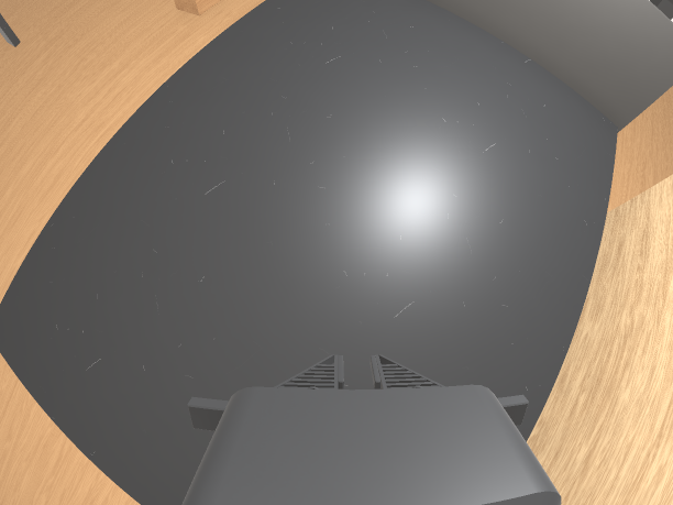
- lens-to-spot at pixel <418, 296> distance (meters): 0.493
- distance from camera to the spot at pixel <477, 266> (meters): 0.513
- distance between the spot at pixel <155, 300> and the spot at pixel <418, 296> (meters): 0.385
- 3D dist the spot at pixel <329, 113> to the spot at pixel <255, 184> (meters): 0.181
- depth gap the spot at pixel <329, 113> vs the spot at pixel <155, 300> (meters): 0.108
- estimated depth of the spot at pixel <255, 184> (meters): 0.523
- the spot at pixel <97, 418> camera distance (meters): 0.402
